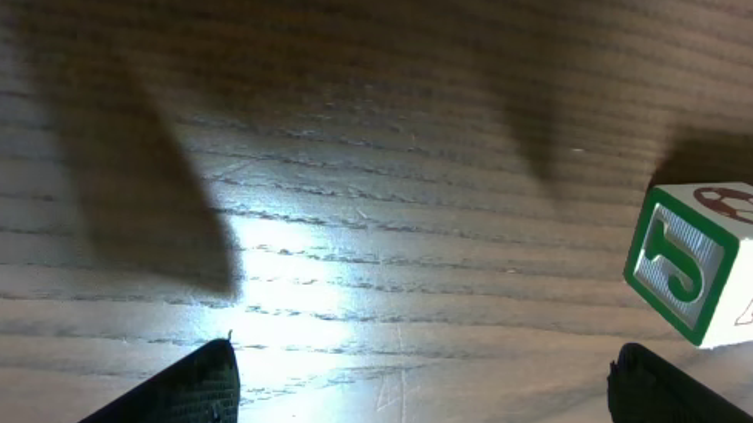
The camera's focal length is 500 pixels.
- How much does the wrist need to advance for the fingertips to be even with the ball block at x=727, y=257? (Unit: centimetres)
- 0.7 centimetres
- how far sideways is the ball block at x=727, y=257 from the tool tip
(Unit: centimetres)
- 5.7 centimetres to the right
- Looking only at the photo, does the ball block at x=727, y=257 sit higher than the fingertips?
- yes
